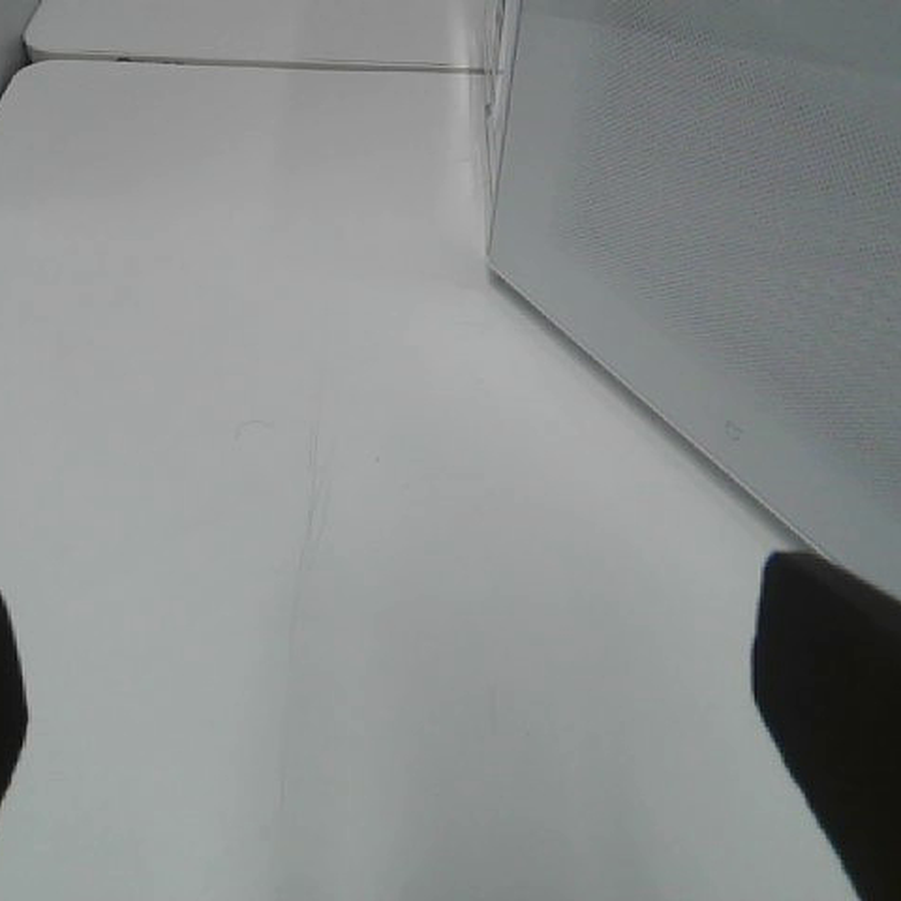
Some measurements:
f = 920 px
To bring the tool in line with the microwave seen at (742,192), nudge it right.
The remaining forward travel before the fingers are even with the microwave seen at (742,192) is 26.8 cm.
